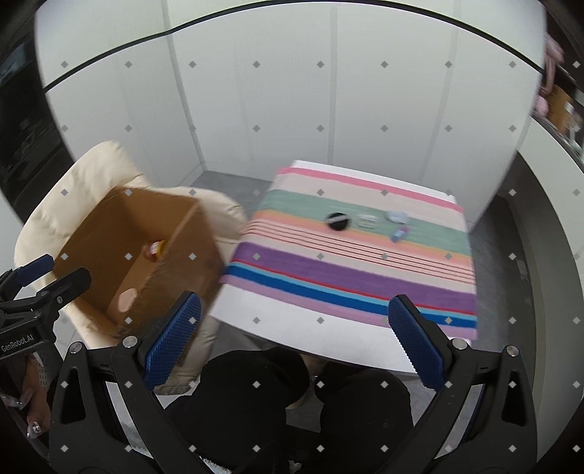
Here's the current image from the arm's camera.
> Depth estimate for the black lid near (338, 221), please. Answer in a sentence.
It's about 518 millimeters away.
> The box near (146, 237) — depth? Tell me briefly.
Roughly 543 millimeters.
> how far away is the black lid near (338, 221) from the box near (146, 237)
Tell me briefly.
Somewhere around 524 millimeters.
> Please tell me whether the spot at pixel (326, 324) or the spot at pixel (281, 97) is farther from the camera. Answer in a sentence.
The more distant is the spot at pixel (281, 97).
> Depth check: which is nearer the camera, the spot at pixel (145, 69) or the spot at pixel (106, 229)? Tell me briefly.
The spot at pixel (106, 229), by the look of it.
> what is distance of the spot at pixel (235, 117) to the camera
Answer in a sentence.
It's roughly 1070 millimeters from the lens.
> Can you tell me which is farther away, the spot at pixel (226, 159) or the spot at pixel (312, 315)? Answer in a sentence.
The spot at pixel (226, 159) lies farther out.
